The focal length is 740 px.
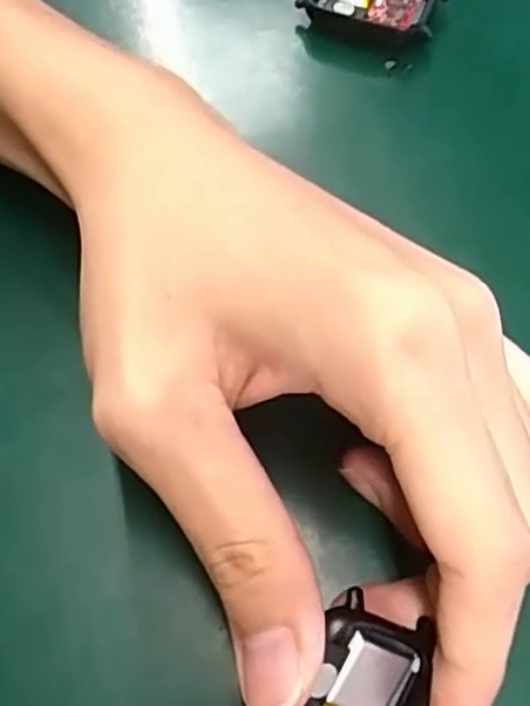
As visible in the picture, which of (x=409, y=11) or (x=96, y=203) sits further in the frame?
(x=409, y=11)

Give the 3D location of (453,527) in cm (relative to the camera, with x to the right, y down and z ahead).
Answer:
(3.6, 3.3, 14.1)

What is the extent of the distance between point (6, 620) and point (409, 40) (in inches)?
8.63

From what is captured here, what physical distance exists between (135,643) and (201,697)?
0.021 m

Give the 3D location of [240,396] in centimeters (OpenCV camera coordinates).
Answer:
(-0.5, 1.0, 16.0)

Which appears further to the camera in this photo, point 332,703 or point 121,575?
point 121,575

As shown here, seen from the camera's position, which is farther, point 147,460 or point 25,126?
point 25,126

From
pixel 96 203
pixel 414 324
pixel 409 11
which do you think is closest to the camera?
pixel 414 324

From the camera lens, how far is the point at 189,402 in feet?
0.490

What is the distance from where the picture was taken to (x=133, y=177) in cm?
17.5

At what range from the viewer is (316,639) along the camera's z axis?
14.2 cm

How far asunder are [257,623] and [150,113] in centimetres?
12.1

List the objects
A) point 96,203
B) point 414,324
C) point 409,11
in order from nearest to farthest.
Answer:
point 414,324 < point 96,203 < point 409,11

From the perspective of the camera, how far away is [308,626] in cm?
14.2

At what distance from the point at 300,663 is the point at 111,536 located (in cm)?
6.8

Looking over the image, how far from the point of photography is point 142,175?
0.175m

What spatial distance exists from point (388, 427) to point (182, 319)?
0.155ft

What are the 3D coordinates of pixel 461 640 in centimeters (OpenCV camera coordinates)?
(3.9, 5.7, 14.5)

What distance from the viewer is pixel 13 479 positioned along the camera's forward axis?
0.642 feet

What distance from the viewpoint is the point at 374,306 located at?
0.137 metres

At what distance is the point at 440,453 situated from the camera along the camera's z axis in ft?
0.455

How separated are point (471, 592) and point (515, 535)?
0.046ft

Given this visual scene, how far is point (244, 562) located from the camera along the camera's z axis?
0.478 feet
